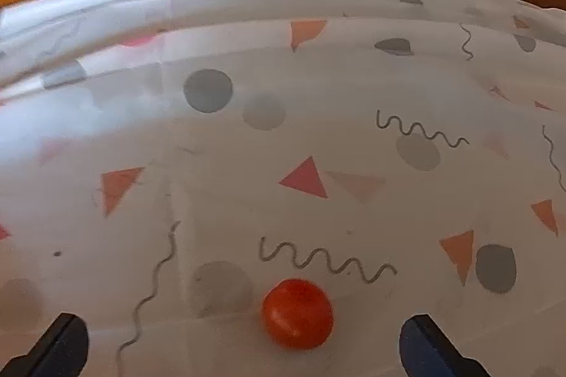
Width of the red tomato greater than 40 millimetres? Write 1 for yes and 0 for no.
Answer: 0
